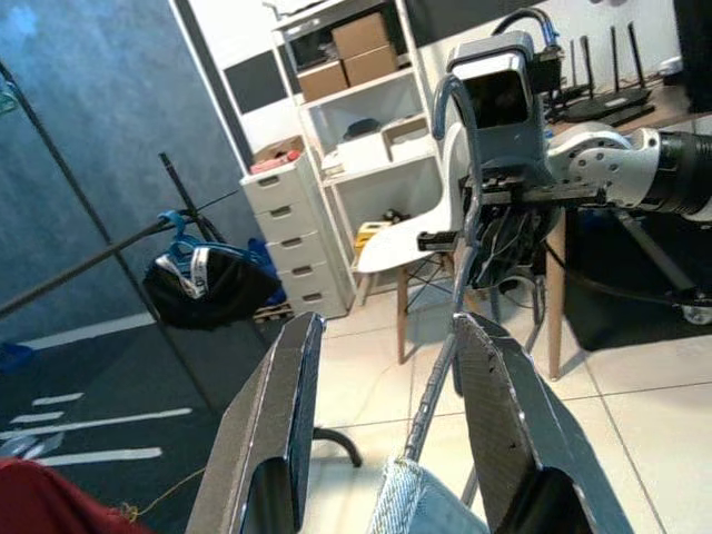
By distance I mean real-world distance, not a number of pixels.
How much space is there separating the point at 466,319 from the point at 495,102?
20.5 centimetres

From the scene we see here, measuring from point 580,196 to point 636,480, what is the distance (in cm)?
101.7

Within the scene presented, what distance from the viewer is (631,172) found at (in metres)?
0.334

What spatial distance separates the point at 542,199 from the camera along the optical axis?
0.263 m

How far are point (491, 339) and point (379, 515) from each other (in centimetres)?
6.3

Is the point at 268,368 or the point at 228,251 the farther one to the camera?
the point at 228,251

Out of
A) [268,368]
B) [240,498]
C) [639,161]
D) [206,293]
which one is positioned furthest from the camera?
[206,293]

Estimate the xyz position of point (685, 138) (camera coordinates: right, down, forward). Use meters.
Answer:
(0.241, -0.092, 0.329)

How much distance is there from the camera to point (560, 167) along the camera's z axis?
0.344m

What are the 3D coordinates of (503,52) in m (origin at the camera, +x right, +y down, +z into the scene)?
(0.084, -0.123, 0.260)

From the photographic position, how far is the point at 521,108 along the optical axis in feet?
0.877

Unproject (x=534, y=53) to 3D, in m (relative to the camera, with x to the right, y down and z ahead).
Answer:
(0.105, -0.126, 0.268)

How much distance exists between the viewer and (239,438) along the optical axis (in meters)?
0.069

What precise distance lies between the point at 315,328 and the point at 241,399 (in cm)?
2.4

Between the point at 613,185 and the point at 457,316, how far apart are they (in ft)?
0.968

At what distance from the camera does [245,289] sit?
1024 mm

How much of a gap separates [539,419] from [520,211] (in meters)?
0.220

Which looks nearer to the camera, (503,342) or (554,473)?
(554,473)

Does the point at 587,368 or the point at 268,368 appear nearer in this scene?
the point at 268,368

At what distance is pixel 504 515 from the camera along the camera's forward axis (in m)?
0.074

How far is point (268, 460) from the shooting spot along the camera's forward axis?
0.210 ft

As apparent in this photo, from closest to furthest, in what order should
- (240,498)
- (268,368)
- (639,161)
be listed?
(240,498) → (268,368) → (639,161)

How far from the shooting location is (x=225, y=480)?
64mm
